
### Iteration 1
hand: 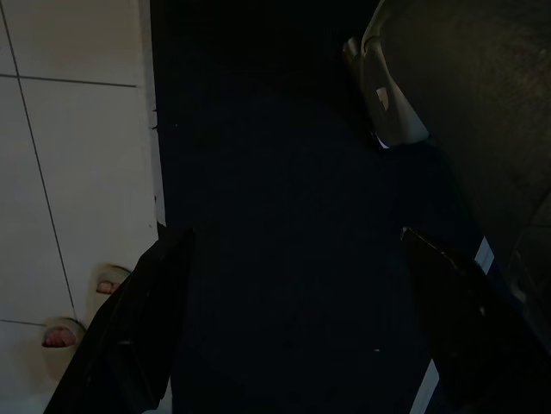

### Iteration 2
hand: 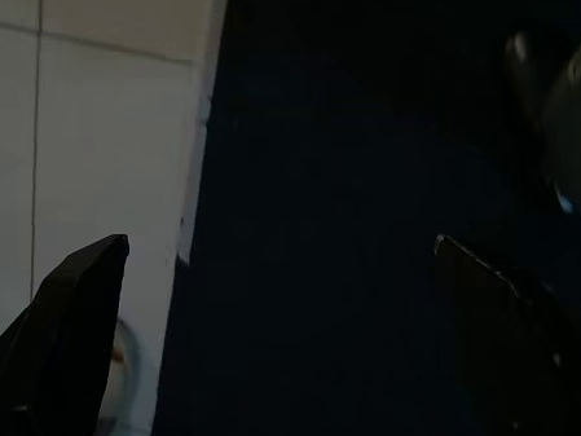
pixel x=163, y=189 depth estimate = 25.2 in
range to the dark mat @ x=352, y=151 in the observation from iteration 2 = 22.7 in
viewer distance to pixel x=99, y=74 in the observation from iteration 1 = 22.2 in
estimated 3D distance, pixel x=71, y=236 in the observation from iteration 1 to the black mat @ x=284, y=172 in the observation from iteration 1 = 17.7 in
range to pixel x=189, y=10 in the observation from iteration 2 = 22.7 in
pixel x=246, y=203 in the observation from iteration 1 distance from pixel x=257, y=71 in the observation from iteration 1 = 8.5 in
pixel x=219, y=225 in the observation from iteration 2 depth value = 24.8 in
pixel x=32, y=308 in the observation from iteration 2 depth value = 3.1 in
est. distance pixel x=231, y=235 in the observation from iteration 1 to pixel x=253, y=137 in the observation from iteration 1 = 7.2 in
